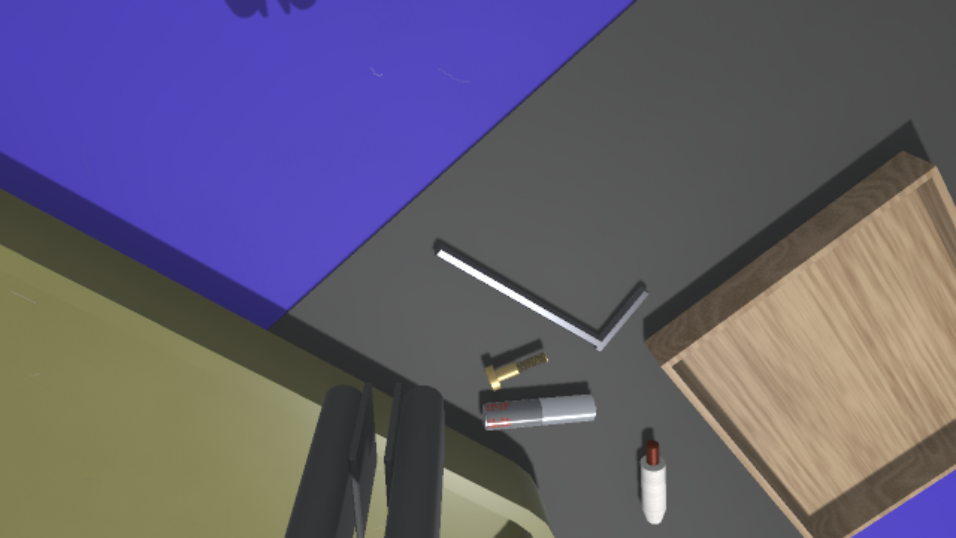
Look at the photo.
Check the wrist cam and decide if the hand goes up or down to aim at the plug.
Down.
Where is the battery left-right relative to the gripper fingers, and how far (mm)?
43 millimeters to the right.
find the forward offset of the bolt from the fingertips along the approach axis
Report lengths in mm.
107 millimeters.
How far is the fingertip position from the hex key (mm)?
126 millimeters.
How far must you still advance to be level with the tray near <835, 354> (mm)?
133 millimeters.
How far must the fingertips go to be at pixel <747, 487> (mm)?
244 millimeters.
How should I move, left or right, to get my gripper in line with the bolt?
Right.
